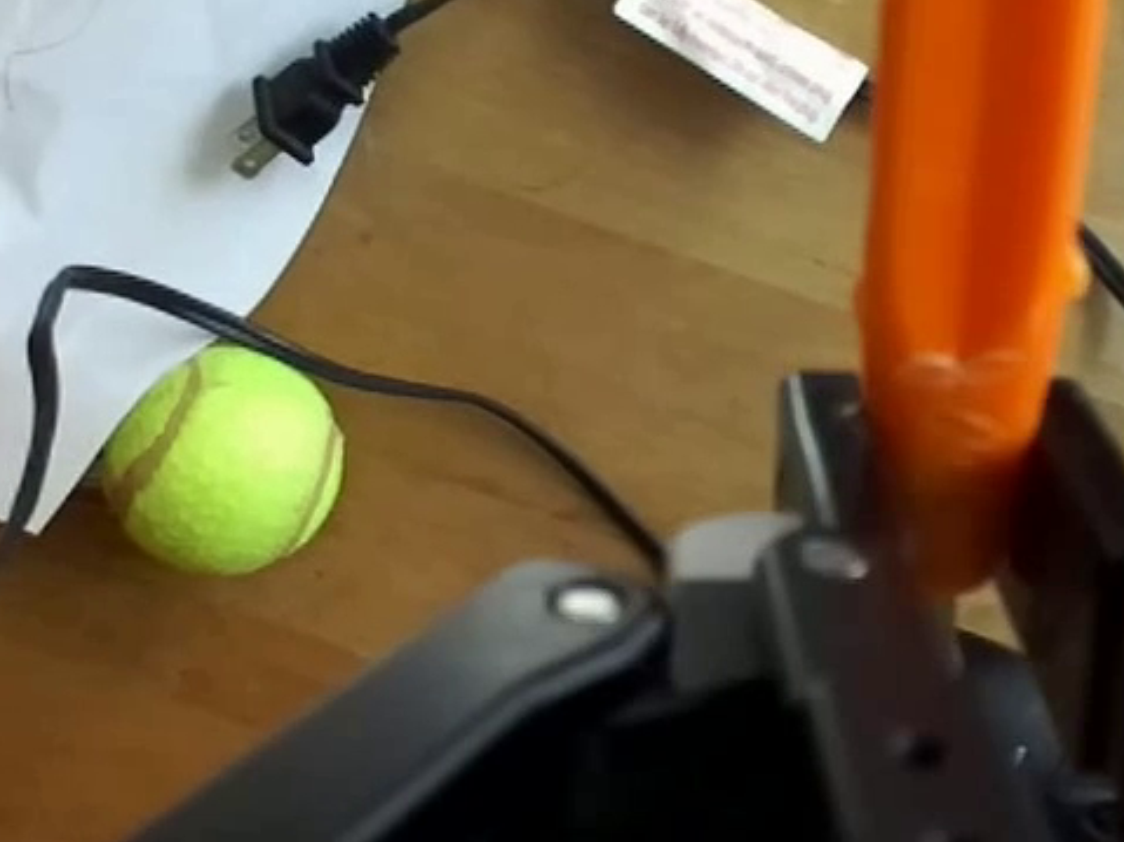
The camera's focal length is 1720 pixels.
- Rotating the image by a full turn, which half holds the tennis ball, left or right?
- Left
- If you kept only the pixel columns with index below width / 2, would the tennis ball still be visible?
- Yes
